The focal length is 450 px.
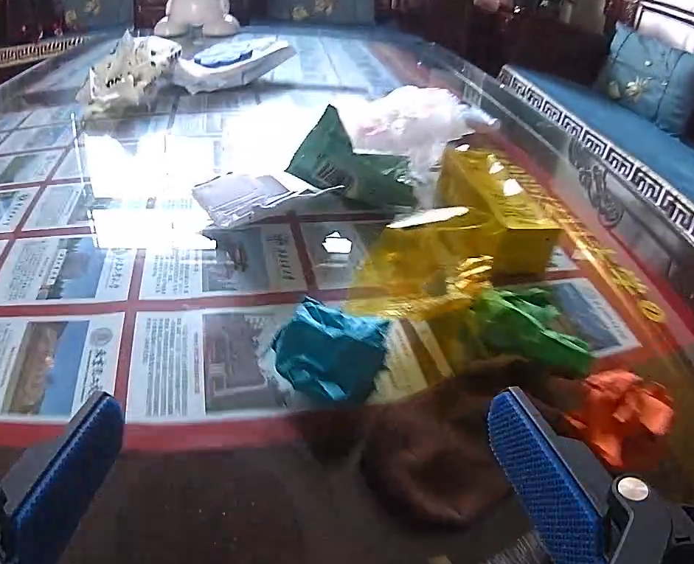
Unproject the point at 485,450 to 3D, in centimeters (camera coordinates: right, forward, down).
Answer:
(6.0, 17.9, 7.2)

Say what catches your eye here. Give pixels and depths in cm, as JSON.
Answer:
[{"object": "orange wad", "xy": [622, 417], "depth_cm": 16.6}, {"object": "white packet", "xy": [231, 63], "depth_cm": 55.1}, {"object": "yellow bag", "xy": [423, 255], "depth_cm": 23.4}, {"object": "green wrapper", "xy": [349, 159], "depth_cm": 33.4}, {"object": "green wad", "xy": [526, 325], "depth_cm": 20.1}, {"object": "teal paper wad", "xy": [331, 354], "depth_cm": 18.4}]

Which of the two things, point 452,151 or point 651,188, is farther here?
point 651,188

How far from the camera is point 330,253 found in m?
0.29

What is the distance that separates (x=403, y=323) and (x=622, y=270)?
0.706 feet

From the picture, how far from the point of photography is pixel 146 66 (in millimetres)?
472

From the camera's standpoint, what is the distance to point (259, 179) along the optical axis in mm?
327

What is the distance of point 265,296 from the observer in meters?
0.25

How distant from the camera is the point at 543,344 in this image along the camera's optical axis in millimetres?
197

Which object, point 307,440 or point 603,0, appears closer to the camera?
point 307,440

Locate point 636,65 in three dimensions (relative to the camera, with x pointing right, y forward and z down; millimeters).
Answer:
(1079, 1269, -765)

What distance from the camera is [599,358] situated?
244 mm

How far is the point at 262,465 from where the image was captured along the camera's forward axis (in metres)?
0.17

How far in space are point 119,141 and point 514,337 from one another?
40.2 cm

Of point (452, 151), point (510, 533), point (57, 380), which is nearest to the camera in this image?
point (510, 533)

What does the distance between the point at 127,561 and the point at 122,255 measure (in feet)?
0.63

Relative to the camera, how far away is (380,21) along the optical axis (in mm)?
1940

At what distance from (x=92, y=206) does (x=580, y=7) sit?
2.31 meters
